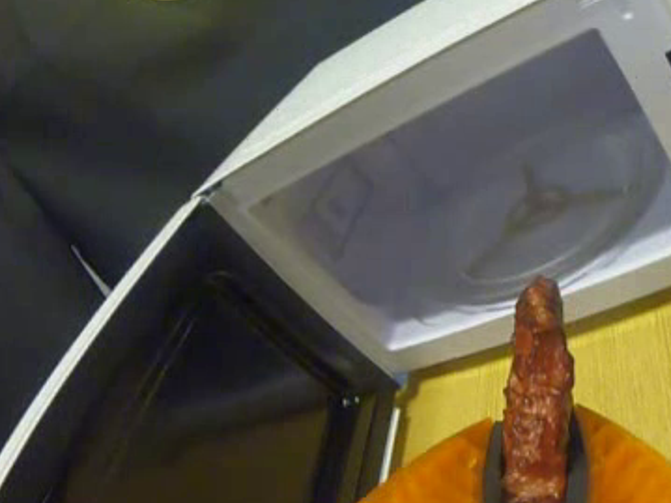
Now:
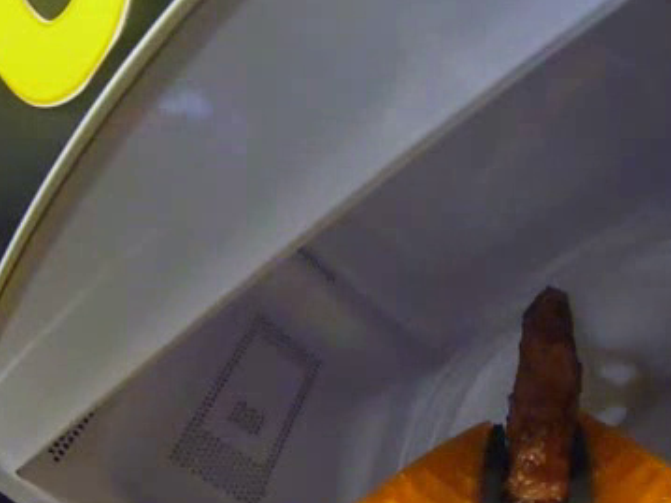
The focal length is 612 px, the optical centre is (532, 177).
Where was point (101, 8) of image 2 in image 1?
out of view
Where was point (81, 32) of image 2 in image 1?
out of view
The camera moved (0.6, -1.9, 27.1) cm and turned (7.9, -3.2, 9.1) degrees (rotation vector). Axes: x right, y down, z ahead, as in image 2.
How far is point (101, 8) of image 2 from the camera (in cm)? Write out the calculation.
Same point in image 1: out of view, so can't triangulate
Depth ≈ 43.8 cm
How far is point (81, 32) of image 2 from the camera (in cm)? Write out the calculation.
Same point in image 1: out of view, so can't triangulate
Depth ≈ 44.5 cm
